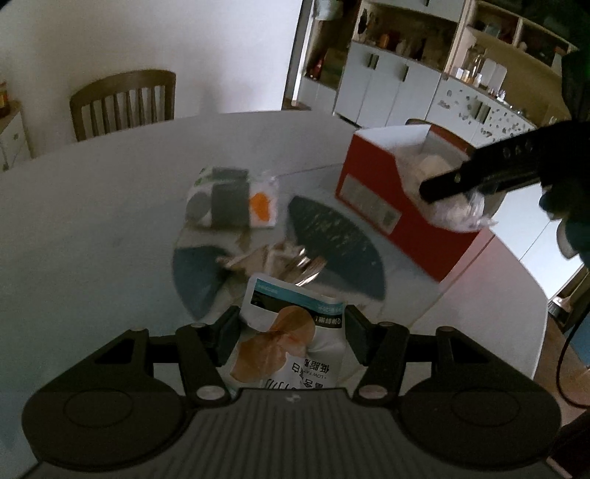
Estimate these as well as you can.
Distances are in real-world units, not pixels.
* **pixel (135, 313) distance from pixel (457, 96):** 89.8 inches
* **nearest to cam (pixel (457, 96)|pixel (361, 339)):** Pixel (361, 339)
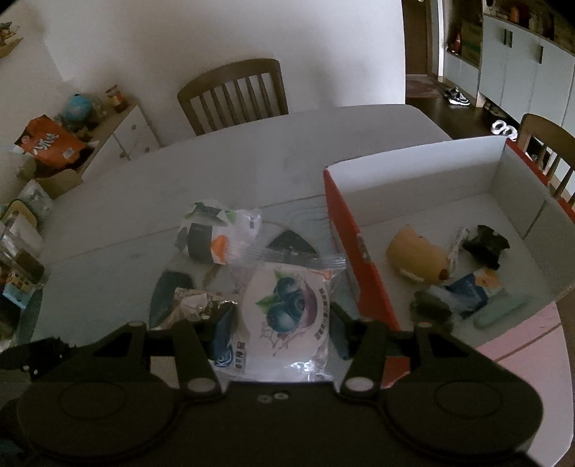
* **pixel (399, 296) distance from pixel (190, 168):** 16.4 inches
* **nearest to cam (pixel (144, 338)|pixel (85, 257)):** Pixel (144, 338)
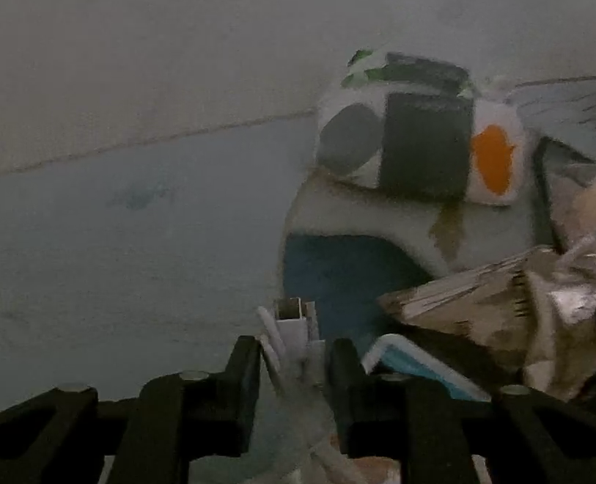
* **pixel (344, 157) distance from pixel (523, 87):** 8.0 inches
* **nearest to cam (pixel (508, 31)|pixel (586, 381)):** Pixel (586, 381)
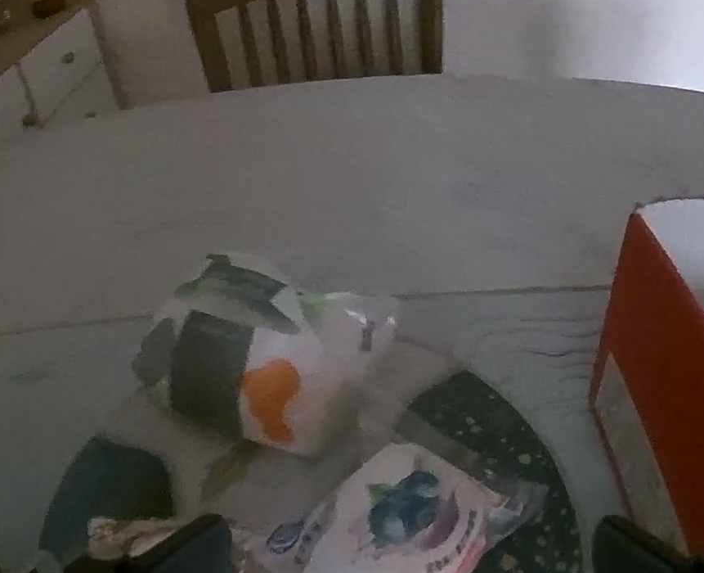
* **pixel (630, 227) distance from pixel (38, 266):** 13.7 inches
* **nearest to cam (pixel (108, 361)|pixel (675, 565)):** Pixel (675, 565)
